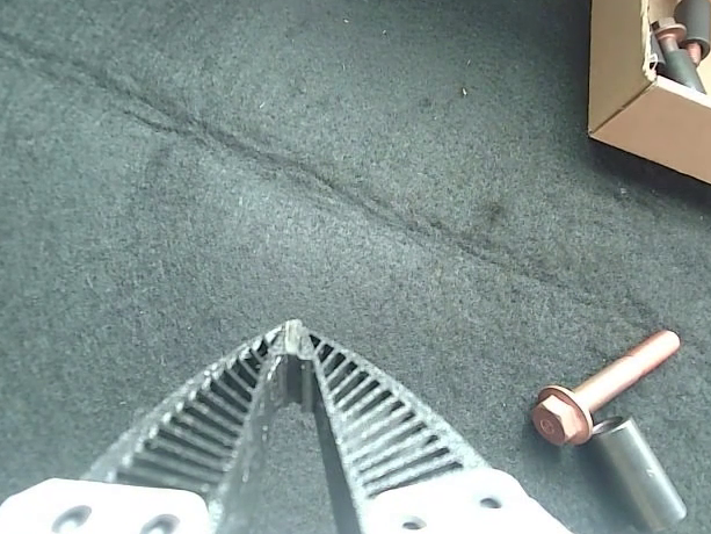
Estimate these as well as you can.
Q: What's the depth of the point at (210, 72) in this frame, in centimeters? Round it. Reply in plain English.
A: In camera coordinates, the point at (210, 72) has a depth of 19 cm.
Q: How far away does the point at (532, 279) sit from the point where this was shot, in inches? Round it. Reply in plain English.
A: The camera sees the point at (532, 279) at a depth of 8 in.
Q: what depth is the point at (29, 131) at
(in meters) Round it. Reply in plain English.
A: From where the picture was taken, the point at (29, 131) is about 0.17 m away.
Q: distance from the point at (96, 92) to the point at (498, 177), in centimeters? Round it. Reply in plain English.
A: The real-world distance between the point at (96, 92) and the point at (498, 177) is approximately 15 cm.
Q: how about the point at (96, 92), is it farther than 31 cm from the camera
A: No.
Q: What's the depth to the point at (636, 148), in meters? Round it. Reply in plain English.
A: The estimated depth of the point at (636, 148) from the camera is 0.24 m.
